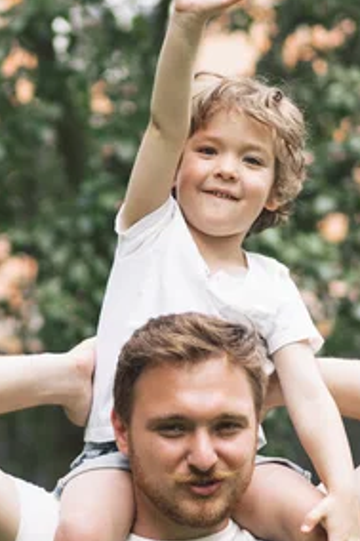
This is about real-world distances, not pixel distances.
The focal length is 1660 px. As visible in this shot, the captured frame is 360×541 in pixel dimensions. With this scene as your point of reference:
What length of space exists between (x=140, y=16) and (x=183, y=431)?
3.41 m

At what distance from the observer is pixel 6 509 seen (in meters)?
2.11

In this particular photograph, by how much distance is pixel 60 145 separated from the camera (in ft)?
17.5

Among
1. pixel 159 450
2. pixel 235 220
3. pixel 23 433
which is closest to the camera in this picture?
pixel 159 450

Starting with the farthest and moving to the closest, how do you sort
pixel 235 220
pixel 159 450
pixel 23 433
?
pixel 23 433
pixel 235 220
pixel 159 450

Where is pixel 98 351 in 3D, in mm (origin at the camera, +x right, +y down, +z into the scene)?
(-117, 115, 2357)

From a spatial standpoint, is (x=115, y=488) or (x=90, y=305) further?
(x=90, y=305)

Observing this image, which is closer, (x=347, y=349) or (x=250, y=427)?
(x=250, y=427)

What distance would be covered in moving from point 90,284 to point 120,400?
2176 millimetres

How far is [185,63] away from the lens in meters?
2.23

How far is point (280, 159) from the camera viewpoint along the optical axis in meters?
2.49

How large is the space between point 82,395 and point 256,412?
348 millimetres

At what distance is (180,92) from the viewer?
88.7 inches

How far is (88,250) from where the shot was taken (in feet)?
14.3

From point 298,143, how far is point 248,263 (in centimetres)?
20

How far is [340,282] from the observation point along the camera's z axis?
4253 millimetres

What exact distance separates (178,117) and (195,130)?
162 millimetres

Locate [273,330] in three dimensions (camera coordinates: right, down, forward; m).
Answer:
(0.13, 0.09, 2.37)

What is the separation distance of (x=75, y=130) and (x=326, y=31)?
85cm

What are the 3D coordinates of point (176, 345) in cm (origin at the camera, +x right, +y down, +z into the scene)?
(0, 9, 204)

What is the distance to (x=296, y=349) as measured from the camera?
92.3 inches

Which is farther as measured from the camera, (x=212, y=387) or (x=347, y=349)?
(x=347, y=349)

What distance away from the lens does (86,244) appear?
441 cm
